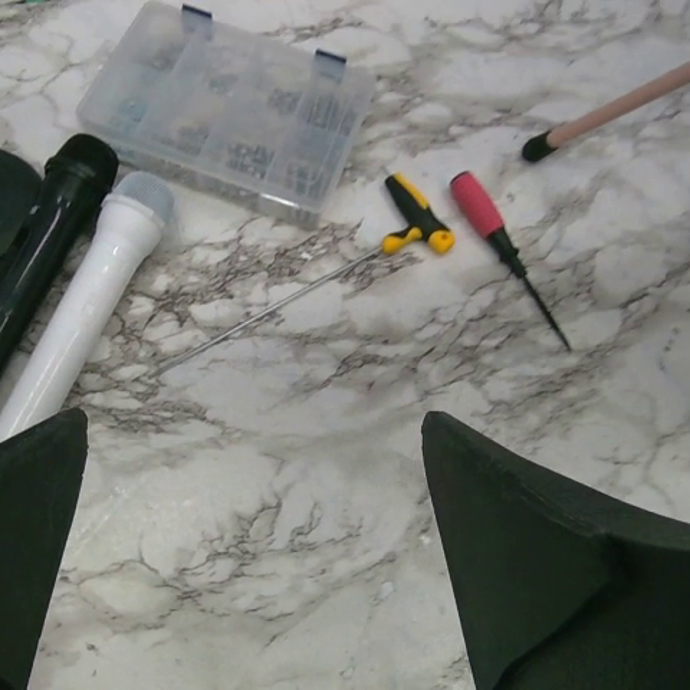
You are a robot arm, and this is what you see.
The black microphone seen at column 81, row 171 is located 31.8 cm from the end effector's fingertips.
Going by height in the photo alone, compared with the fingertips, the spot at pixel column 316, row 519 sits lower.
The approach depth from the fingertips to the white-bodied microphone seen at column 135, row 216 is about 24.1 cm.
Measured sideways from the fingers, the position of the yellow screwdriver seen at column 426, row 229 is 12.2 cm right.
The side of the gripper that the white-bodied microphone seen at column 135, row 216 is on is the left.
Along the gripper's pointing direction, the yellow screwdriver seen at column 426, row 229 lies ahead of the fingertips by 27.4 cm.
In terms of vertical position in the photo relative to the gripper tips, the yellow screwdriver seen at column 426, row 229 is further up.
